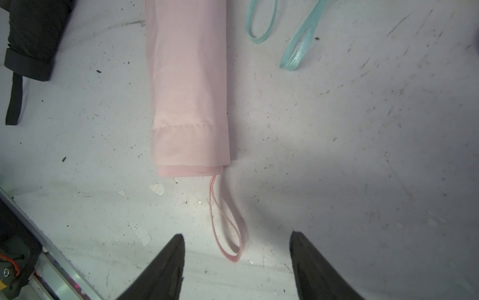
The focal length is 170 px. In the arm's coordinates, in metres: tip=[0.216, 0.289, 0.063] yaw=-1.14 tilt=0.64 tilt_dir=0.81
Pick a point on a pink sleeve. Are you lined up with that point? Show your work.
Pink sleeve: at (188, 85)
Where the gripper would land, going straight down: (253, 219)
Gap right in the picture ≈ -0.043 m
Gap up in the picture ≈ 0.098 m
Picture right, in the arm's axes = (cos(yaw), sin(yaw)) = (cos(-1.14), sin(-1.14)) = (0.418, -0.909)
Picture up, in the arm's axes = (-sin(yaw), cos(yaw)) = (0.909, 0.418)
Move = gap right · picture right + gap up · picture up = -0.043 · (0.418, -0.909) + 0.098 · (0.909, 0.418) = (0.071, 0.080) m
New position = tip + move = (0.216, 0.289) + (0.071, 0.080) = (0.287, 0.369) m
Length of the move = √(0.071² + 0.080²) = 0.107 m
Lined up (within 0.02 m)? 0.107 ≥ 0.02, so no
